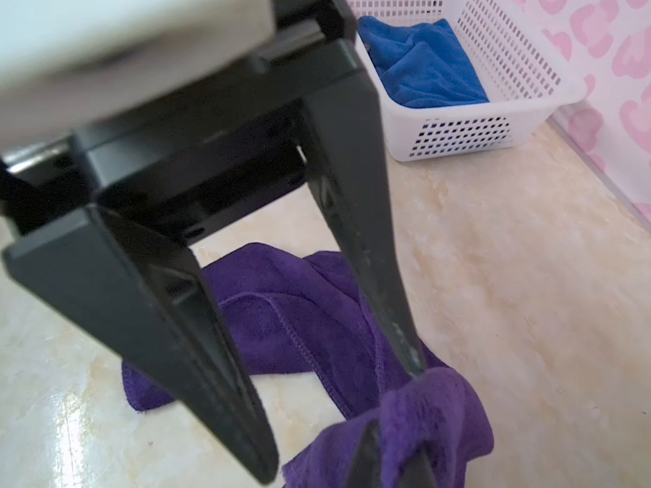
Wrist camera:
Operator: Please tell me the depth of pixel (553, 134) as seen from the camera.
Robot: That's 52.5 cm.
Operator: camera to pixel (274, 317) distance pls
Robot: Close to 36.2 cm.
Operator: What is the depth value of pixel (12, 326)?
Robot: I'd say 37.9 cm.
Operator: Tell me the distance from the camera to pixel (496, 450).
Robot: About 31.7 cm.
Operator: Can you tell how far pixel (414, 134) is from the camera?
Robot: That's 42.6 cm.
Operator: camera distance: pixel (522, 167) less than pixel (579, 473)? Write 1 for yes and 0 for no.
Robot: 0
